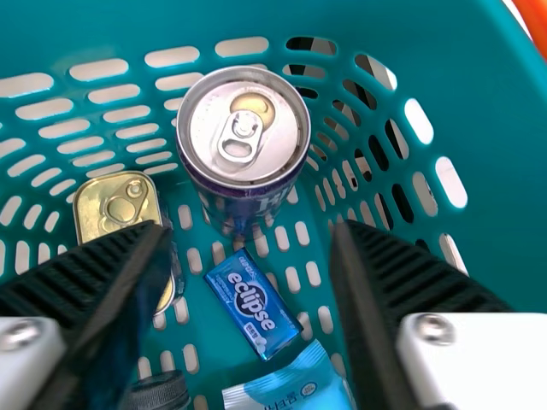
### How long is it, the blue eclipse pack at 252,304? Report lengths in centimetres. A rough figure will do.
Roughly 7 cm

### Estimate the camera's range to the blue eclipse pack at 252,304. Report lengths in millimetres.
Roughly 243 mm

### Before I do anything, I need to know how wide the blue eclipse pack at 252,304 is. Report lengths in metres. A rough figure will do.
Roughly 0.04 m

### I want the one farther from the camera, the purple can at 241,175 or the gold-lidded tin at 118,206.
The gold-lidded tin

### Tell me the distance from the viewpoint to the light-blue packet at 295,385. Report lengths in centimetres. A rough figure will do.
Roughly 23 cm

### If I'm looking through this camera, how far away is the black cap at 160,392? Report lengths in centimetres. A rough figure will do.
Roughly 20 cm

